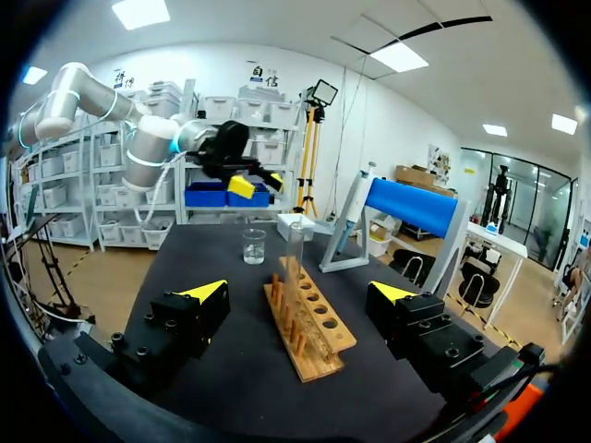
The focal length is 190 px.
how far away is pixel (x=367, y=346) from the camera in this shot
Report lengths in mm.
273
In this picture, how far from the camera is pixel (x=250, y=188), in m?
0.296
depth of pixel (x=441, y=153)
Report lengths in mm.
3625
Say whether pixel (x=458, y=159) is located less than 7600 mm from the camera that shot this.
Yes.
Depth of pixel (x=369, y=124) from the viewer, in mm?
2740
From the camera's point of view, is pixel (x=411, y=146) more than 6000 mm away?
No.
